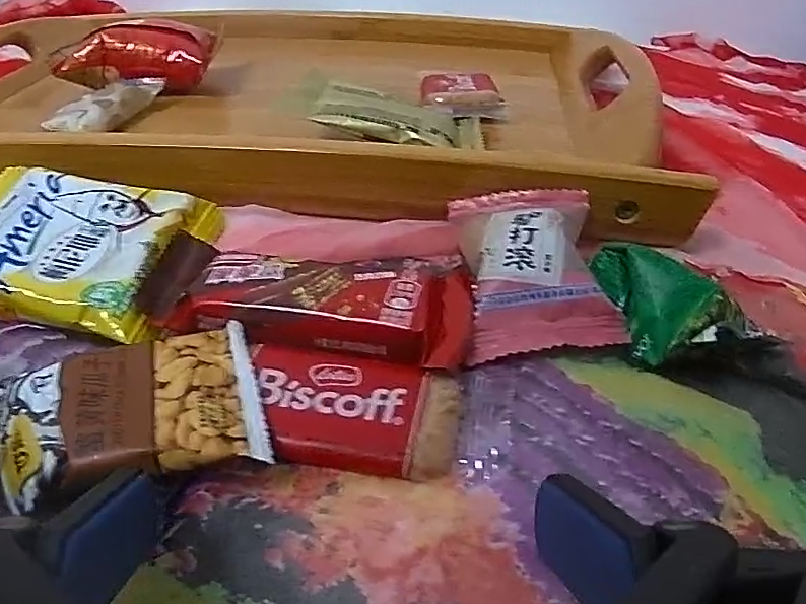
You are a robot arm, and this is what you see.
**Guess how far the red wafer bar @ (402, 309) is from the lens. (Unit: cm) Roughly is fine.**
20

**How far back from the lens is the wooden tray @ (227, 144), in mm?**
259

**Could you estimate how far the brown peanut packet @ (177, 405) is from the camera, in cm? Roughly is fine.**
17

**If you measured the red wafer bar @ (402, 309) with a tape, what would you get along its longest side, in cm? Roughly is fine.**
8

